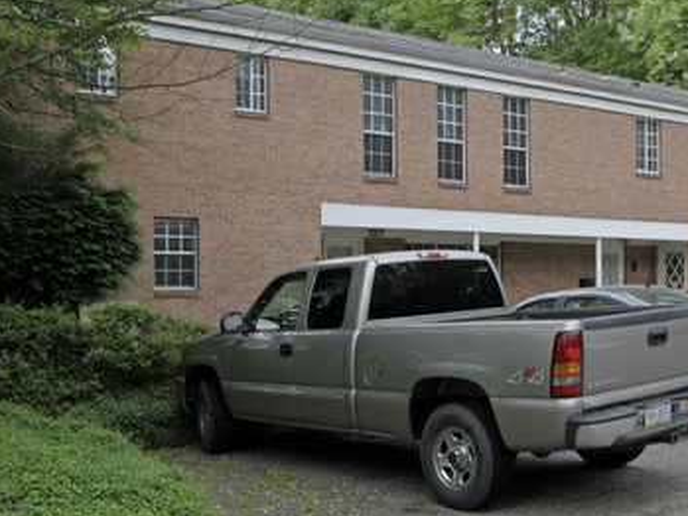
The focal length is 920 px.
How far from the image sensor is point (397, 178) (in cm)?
1932

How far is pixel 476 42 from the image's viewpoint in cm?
3915

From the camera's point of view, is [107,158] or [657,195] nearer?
[107,158]

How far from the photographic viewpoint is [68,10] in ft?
28.2

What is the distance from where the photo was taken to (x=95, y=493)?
600 cm

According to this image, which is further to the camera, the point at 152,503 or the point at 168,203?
the point at 168,203

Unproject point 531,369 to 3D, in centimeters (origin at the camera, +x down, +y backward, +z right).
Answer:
(73, -611, 123)

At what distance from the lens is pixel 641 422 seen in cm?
624

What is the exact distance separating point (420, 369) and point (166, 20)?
10.7m

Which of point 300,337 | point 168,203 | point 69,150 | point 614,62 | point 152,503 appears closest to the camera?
point 152,503

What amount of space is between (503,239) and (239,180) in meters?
8.77

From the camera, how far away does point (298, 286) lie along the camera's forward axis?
8325 mm

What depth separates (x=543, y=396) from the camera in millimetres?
6048

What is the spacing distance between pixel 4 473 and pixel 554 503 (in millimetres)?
3801

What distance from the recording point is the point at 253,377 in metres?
8.49

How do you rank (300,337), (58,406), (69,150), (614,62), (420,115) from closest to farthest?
(300,337), (58,406), (69,150), (420,115), (614,62)

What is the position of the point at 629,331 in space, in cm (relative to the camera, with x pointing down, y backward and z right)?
(50, -634, 196)

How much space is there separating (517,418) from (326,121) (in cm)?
1255

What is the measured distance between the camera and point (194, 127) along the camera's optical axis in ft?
53.7

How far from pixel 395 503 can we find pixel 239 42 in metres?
11.4

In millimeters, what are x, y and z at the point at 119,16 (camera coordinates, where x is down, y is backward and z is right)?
(-2180, -8277, -2025)

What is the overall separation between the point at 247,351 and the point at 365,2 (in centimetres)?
3498

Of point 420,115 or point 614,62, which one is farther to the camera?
point 614,62
